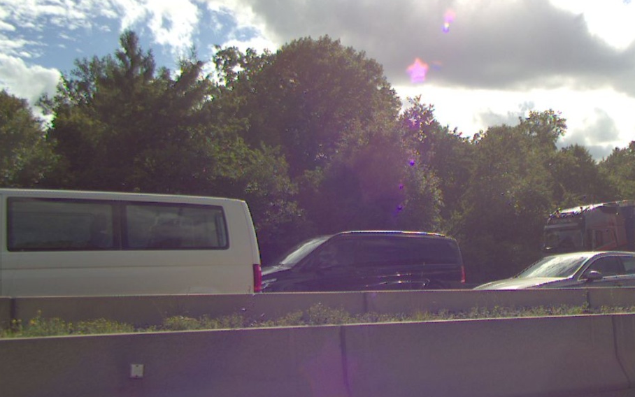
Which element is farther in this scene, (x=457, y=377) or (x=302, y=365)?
(x=457, y=377)

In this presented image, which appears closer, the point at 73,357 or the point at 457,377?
the point at 73,357

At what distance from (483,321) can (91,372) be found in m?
3.76

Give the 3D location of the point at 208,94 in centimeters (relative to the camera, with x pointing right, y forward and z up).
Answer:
(-606, 4036, 563)

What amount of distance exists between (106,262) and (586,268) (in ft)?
24.1

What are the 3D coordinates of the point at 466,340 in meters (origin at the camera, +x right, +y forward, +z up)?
(1.50, 6.74, -1.37)

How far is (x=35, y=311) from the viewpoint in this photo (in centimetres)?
632

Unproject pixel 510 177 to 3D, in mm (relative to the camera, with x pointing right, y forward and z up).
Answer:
(13353, 46554, 1427)

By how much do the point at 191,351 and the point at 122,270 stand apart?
259 cm

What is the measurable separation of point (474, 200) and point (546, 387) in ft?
135

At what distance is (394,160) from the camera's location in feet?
144

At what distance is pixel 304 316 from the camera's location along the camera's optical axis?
20.6 ft

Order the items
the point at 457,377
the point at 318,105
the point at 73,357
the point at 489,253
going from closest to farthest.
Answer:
the point at 73,357, the point at 457,377, the point at 489,253, the point at 318,105

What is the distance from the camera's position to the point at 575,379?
23.2ft

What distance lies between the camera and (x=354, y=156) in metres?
39.9

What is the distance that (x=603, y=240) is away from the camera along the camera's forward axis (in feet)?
86.5

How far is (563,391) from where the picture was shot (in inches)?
269

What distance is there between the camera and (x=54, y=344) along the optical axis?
518cm

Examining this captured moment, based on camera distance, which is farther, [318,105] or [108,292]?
[318,105]

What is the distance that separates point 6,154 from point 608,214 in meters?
26.8

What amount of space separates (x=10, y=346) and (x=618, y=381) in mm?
6021

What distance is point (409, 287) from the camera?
7940mm

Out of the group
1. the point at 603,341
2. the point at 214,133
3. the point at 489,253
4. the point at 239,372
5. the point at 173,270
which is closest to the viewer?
the point at 239,372
